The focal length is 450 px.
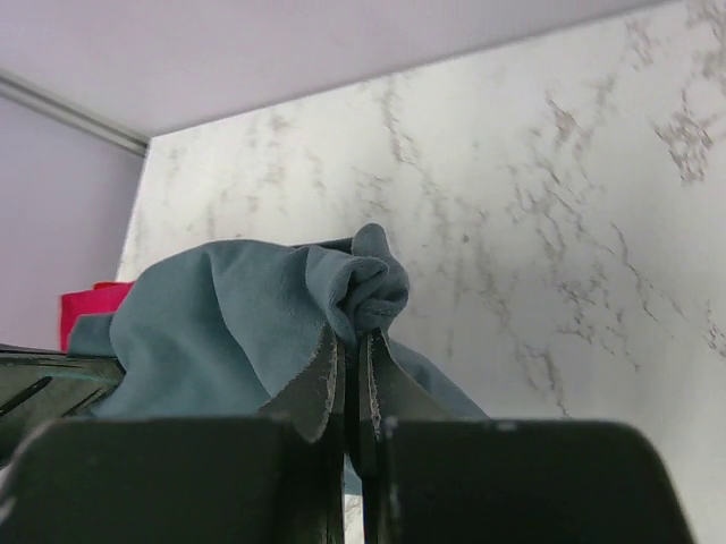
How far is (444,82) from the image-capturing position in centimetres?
41.1

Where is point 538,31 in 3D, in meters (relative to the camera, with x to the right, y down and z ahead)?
(0.146, -0.200, 0.362)

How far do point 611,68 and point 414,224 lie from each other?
0.622ft

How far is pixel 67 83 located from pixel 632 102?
0.678m

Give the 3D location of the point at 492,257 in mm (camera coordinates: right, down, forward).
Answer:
(103, -12, 347)

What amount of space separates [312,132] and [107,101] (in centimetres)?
35.8

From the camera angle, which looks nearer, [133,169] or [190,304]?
[190,304]

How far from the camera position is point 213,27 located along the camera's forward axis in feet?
1.421

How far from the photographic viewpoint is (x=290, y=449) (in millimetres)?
39

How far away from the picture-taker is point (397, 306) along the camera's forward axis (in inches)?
5.55

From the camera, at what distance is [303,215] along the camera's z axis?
1.583 ft

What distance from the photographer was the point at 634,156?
30.3cm

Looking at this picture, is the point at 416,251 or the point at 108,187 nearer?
the point at 416,251

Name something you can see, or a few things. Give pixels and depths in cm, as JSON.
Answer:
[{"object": "fabric", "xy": [228, 323], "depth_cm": 18.8}]

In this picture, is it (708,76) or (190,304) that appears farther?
(708,76)

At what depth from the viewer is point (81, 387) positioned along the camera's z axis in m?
0.237

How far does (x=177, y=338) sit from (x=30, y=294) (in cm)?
60.2

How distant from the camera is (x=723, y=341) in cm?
25.5
